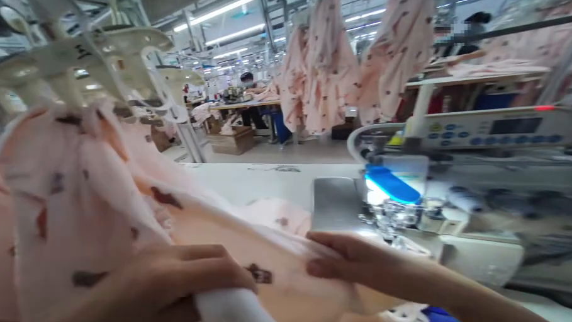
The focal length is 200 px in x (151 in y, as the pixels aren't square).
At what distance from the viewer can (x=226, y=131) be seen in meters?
2.514

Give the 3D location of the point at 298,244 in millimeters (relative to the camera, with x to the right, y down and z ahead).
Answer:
(11, 117, 224)

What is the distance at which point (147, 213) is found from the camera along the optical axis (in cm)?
16.2

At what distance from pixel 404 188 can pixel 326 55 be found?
1.401m

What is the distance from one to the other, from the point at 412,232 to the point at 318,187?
16.0 cm

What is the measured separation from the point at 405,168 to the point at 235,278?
26.8cm

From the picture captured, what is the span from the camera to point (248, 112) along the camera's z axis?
304.7 cm

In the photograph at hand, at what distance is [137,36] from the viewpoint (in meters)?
0.198

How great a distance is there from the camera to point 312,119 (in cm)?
183.4

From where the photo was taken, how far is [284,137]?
266.4 cm

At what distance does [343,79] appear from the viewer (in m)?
1.499

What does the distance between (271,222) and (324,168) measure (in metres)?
0.359

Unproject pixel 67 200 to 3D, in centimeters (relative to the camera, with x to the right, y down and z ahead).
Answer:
(-22.9, 5.7, 15.3)

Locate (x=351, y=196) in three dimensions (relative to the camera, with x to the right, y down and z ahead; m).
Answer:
(0.114, 0.087, 0.425)

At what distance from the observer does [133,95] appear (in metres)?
0.217

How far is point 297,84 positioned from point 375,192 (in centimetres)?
170.1

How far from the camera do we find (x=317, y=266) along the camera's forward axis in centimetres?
21.6

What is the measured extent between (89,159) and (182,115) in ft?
0.583
